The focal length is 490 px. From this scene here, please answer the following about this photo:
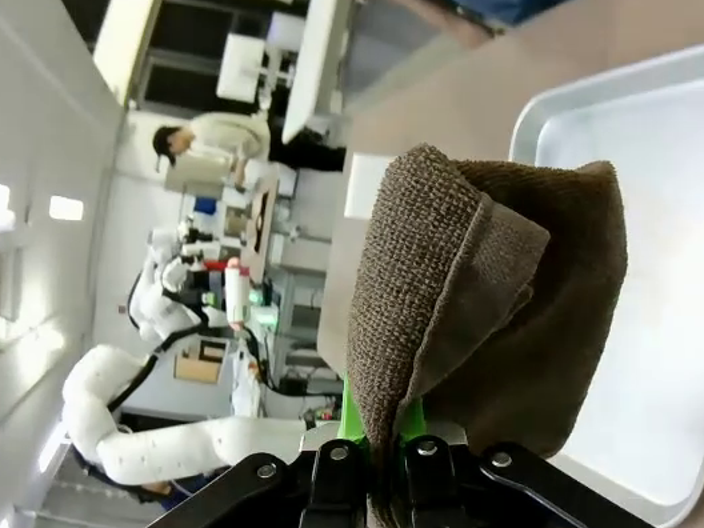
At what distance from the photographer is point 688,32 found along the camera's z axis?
0.32 m

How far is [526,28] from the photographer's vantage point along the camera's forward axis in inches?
24.09

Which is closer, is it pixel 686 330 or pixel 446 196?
pixel 446 196

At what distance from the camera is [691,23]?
0.31 meters

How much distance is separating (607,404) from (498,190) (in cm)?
37.7

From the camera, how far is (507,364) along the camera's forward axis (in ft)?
0.45

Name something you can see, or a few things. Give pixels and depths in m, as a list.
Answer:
- towel (471,283): 0.106 m

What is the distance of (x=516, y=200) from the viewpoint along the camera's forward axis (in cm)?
11.9

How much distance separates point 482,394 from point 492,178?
6.3 centimetres

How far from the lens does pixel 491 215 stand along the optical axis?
102 millimetres

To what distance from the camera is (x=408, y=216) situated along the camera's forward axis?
0.356ft

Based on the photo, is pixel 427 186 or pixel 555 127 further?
pixel 555 127

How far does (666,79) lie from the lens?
340mm

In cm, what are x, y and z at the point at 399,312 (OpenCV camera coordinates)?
(1.1, 1.1, 11.0)

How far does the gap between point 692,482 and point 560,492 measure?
313 mm

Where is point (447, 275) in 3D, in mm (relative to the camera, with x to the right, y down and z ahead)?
(21, 3, 105)

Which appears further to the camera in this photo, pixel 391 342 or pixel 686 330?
pixel 686 330

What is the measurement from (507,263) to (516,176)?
0.03 metres
